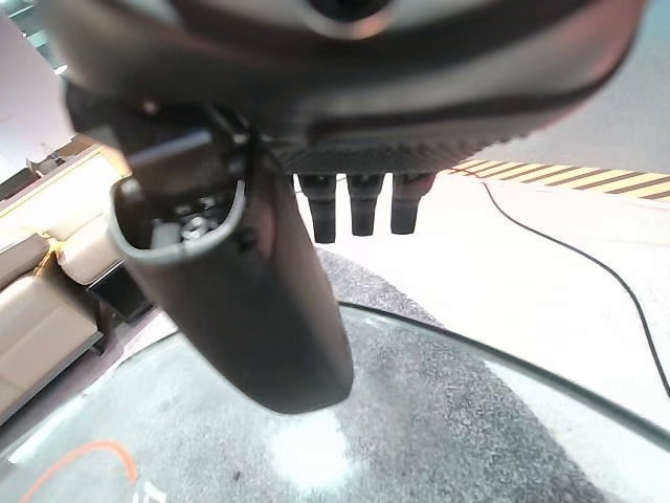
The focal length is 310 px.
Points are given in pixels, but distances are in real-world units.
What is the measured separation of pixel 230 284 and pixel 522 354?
0.44m

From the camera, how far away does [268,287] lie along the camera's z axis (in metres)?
0.07

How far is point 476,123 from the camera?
5.5cm

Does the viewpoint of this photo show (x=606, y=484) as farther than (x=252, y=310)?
Yes

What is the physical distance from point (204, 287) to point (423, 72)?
5.3 centimetres

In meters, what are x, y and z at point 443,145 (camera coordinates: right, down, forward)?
(0.022, -0.022, 0.061)

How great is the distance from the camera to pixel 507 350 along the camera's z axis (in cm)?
41.2

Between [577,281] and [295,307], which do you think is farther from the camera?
[577,281]

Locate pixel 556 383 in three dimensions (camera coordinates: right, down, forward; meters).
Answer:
(0.256, 0.141, 0.358)

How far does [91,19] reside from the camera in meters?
0.04

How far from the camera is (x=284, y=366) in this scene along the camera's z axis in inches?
3.10

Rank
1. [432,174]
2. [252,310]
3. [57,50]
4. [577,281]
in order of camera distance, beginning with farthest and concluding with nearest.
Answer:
[577,281]
[432,174]
[252,310]
[57,50]

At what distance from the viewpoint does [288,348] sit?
0.251 feet

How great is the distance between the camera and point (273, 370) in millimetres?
78

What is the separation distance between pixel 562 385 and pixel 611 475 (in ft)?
0.30

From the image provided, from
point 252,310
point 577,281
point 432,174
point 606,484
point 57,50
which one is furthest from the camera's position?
point 577,281

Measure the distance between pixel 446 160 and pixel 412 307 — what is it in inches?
19.98

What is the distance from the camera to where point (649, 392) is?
0.30 metres

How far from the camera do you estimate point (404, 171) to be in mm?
73

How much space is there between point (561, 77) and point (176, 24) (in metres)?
0.06

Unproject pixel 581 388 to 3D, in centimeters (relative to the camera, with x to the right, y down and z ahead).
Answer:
(27.2, 14.1, 34.1)

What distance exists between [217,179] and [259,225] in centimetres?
1.1

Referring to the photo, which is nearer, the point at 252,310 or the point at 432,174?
the point at 252,310
